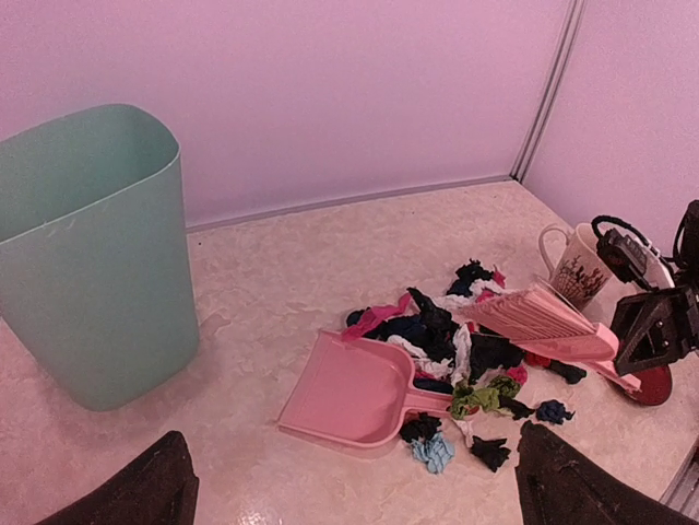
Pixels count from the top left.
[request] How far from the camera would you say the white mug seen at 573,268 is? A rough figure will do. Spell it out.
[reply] Fifty-one centimetres
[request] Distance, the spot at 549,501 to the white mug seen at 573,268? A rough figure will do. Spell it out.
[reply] Fifty-two centimetres
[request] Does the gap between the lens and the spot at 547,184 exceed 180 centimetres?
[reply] No
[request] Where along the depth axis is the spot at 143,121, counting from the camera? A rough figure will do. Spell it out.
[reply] Thirty-three centimetres
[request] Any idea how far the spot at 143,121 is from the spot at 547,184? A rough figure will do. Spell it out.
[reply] Ninety-two centimetres
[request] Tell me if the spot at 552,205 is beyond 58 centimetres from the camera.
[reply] Yes
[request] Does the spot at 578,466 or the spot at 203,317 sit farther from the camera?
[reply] The spot at 203,317
